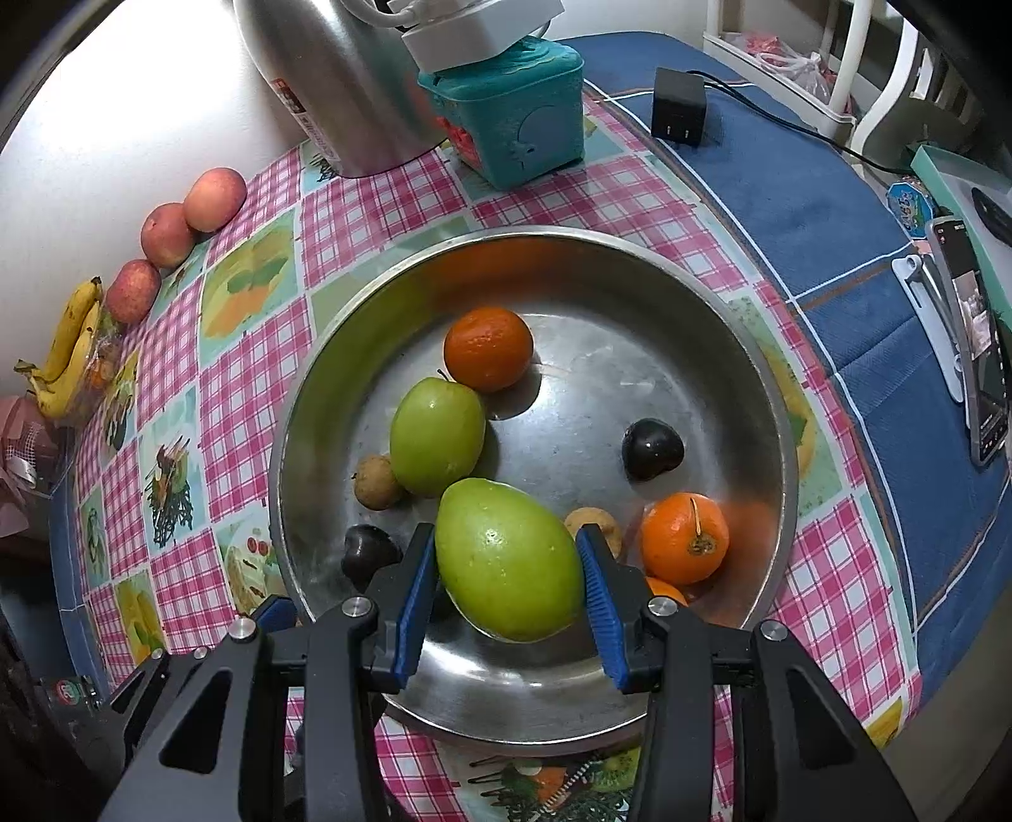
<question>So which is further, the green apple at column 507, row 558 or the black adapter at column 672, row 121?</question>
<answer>The black adapter.</answer>
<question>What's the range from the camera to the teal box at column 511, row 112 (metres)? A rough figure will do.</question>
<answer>Around 0.15 metres.</answer>
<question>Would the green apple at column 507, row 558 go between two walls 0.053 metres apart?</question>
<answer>yes</answer>
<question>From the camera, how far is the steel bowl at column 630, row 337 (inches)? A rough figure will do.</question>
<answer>I'd say 7 inches.</answer>
